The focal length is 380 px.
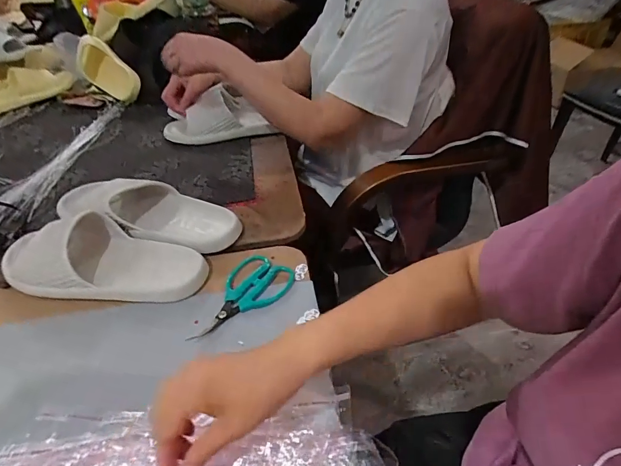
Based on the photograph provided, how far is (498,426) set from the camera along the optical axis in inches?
15.57

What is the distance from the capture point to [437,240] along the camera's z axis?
42.30 inches

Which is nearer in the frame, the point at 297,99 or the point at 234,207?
the point at 234,207

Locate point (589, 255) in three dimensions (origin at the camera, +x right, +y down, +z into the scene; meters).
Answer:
(0.167, 0.013, 0.214)

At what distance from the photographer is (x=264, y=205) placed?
65.8cm

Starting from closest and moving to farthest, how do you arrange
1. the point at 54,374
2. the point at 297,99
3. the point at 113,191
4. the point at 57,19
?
the point at 54,374
the point at 113,191
the point at 297,99
the point at 57,19

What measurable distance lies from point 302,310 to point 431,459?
23.9 centimetres

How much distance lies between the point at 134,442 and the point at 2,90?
116.6 cm

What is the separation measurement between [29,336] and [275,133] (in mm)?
562

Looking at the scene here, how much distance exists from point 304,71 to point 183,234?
0.722m

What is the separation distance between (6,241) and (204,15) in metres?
0.921

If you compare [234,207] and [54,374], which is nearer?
[54,374]

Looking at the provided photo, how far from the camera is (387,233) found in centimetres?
97.5

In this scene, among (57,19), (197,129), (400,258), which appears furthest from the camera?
(57,19)

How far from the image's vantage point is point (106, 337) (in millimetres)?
477

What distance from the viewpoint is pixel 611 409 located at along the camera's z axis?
191mm

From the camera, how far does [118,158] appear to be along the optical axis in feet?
2.670

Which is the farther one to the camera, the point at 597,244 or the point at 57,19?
the point at 57,19

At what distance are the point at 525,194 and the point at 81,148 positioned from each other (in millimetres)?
1177

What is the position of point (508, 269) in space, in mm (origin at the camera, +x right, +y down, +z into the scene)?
(154, 28, 284)

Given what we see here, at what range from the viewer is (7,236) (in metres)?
0.630

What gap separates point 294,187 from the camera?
69.3 cm

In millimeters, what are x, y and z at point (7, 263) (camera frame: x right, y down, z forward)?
(-402, 41, 553)
